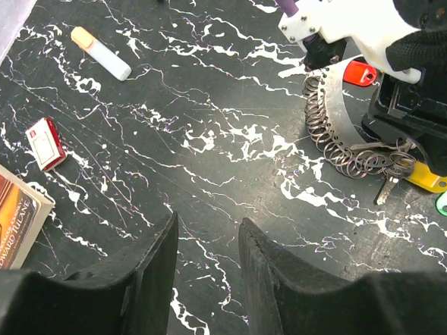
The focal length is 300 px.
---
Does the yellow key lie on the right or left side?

right

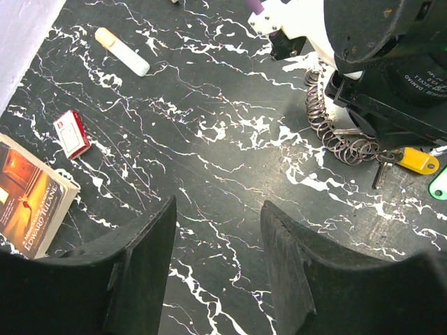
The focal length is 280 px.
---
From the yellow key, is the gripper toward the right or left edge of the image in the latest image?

left

